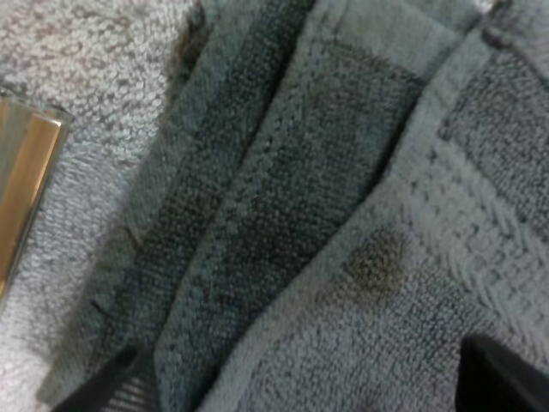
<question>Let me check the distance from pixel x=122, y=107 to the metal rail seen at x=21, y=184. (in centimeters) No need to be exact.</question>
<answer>3 centimeters</answer>
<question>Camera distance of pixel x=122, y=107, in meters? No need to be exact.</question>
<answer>0.13 meters</answer>
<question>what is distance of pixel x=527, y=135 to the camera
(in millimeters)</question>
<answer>147 millimeters</answer>
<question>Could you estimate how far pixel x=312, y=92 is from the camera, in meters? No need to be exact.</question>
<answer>0.14 meters</answer>
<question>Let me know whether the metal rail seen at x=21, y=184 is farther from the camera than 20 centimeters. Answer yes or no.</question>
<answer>no</answer>
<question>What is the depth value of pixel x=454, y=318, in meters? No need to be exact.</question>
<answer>0.15 meters</answer>
